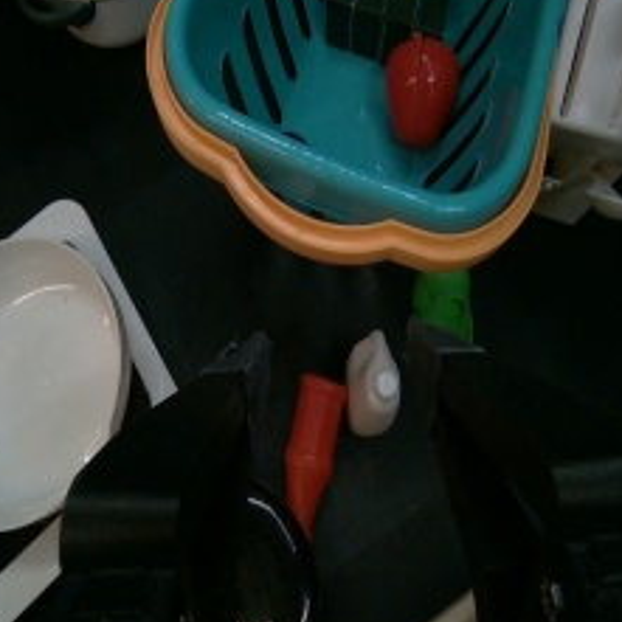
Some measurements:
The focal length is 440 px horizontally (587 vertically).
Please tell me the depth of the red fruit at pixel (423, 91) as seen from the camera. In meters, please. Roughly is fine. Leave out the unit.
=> 0.29
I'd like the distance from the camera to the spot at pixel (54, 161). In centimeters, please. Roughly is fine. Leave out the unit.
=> 32
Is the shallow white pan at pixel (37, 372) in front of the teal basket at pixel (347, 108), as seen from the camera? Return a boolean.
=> True
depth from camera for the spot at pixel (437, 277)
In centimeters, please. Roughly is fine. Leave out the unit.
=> 28
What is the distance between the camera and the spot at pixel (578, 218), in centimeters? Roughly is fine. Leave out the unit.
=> 30
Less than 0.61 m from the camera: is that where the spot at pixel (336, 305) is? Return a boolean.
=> True
